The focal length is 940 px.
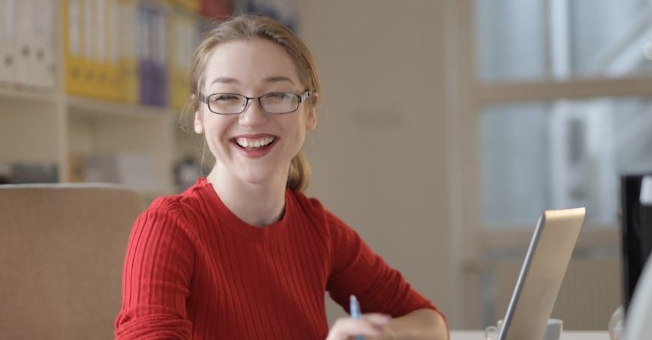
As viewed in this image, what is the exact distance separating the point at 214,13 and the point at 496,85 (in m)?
1.55

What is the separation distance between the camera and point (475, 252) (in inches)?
187

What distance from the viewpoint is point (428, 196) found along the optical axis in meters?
4.66

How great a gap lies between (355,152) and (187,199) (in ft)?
10.7

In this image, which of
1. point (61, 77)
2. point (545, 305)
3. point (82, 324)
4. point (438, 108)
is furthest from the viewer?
point (438, 108)

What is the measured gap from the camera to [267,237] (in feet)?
4.93

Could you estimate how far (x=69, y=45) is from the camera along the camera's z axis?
295 cm

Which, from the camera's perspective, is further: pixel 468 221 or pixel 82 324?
pixel 468 221

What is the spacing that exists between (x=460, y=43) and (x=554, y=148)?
0.70m

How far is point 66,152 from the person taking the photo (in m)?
2.93

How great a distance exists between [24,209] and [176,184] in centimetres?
210

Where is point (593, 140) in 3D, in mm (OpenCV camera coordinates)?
(1322, -147, 4728)

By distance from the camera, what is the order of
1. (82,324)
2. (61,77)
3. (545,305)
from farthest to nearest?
(61,77) > (82,324) > (545,305)

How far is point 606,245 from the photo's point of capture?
15.2 feet

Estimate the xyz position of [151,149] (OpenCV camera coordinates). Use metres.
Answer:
(-0.66, -0.08, 3.55)

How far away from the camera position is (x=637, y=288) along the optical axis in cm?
104

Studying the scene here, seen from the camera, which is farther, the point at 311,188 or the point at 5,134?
the point at 311,188

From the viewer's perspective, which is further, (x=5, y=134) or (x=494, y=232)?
(x=494, y=232)

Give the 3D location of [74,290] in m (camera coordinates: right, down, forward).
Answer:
(-0.44, 0.21, 1.64)

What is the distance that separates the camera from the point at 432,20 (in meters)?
4.65

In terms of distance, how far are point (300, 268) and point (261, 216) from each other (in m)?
0.11

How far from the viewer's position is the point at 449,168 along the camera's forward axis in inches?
184

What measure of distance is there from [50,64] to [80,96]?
197 millimetres
